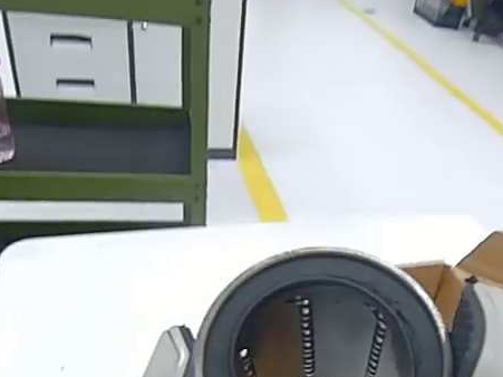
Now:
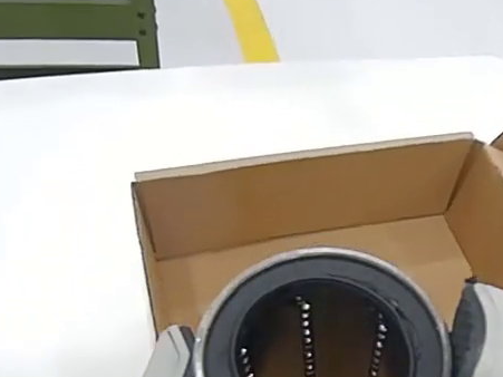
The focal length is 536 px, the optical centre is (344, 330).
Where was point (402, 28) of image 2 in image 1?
[387, 188]
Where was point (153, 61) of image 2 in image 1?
[201, 220]
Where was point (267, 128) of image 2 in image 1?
hidden
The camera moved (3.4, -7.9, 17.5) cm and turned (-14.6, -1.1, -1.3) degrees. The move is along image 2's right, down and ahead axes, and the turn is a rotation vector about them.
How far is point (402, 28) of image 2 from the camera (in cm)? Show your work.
Match in image 1: (387, 188)
Lens distortion: too large to triangulate
Depth: about 164.0 cm
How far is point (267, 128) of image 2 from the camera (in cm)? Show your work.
Match in image 1: hidden, so can't triangulate
Depth: about 40.9 cm
